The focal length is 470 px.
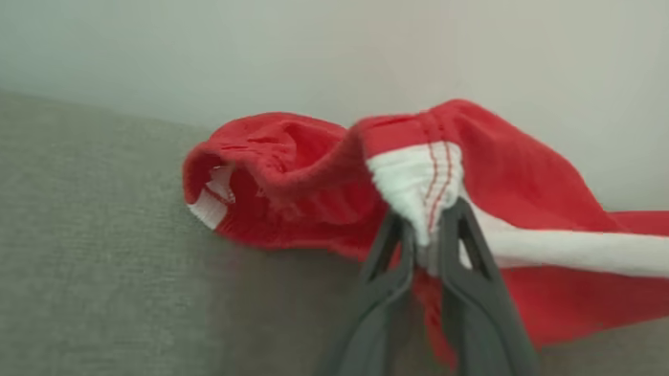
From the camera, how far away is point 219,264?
8.78 inches

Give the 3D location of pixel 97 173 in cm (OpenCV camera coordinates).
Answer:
(-11.7, -0.8, 25.3)

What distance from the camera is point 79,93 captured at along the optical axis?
406 mm

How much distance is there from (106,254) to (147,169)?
0.228ft

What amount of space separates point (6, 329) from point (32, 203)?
0.225ft

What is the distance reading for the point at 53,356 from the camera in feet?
0.555

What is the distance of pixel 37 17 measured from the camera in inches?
14.79

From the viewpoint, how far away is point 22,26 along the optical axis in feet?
1.240

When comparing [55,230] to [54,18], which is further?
[54,18]

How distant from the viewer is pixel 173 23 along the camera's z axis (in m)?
0.374

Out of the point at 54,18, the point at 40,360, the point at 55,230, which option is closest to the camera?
the point at 40,360

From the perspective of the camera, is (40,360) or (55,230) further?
(55,230)

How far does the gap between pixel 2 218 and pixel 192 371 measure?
0.105 m

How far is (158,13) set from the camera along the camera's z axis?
1.218 ft

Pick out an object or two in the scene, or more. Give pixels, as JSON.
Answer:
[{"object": "garment", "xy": [572, 199]}]

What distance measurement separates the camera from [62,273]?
197 mm

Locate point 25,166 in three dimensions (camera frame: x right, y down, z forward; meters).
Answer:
(-0.144, -0.010, 0.242)

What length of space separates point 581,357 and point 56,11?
16.88 inches
